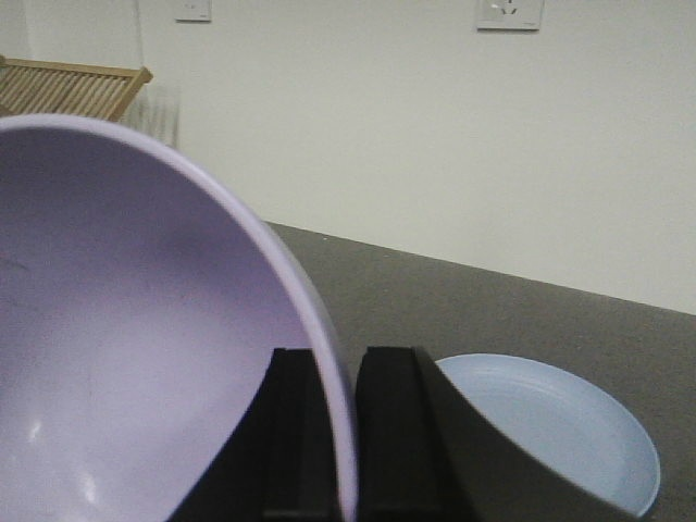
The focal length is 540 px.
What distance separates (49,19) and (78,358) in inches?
49.70

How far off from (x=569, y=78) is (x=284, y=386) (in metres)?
0.75

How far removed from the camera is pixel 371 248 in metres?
0.93

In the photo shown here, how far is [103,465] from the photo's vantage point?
151 mm

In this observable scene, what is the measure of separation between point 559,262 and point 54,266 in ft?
2.52

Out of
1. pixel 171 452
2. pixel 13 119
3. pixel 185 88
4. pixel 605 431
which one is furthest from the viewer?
pixel 185 88

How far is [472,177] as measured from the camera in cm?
83.0

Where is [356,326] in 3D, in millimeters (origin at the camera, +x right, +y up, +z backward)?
(6, -105, -680)

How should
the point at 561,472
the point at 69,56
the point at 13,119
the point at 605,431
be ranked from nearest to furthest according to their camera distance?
the point at 13,119 < the point at 561,472 < the point at 605,431 < the point at 69,56

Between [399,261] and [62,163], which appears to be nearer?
[62,163]

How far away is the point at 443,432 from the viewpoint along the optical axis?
0.264 feet

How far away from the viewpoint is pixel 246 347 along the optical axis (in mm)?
145

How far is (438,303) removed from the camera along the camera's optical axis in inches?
29.37

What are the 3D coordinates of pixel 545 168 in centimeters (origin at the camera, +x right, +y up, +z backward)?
(27.8, 10.9, -77.6)

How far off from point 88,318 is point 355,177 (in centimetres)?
78.8

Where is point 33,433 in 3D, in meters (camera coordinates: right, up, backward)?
(-0.090, -0.053, -0.152)

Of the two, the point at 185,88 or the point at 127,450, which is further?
the point at 185,88

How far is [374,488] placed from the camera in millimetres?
74

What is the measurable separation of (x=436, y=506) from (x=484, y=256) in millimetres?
813

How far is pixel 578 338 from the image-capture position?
0.67 metres

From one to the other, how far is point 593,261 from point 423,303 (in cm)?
25.8

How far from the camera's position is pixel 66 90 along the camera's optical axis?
42.32 inches

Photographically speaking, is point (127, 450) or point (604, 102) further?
point (604, 102)
